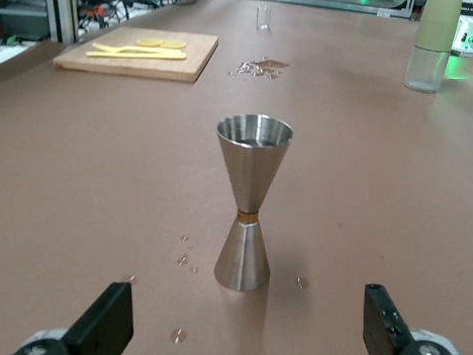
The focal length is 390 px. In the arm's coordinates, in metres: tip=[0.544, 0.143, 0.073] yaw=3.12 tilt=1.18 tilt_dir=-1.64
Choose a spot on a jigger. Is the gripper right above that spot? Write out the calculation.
Jigger: pixel (249, 174)
Where the gripper would land: below the image
Offset right in the image ≈ -0.005 m
Offset up in the image ≈ 0.087 m
Image right, in the arm's axes = (cos(yaw), sin(yaw)) = (cos(3.12), sin(3.12)) = (-1.000, 0.022)
Image up, in the arm's axes = (-sin(yaw), cos(yaw)) = (-0.022, -1.000)
Move = offset right · image right + offset up · image up = -0.005 · (-1.000, 0.022) + 0.087 · (-0.022, -1.000) = (0.003, -0.087) m
New position = tip + move = (0.544, 0.143) + (0.003, -0.087) = (0.547, 0.056) m
Distance to move = √(0.003² + (-0.087)²) = 0.087 m
Lined up (within 0.02 m)? 0.087 ≥ 0.02, so no
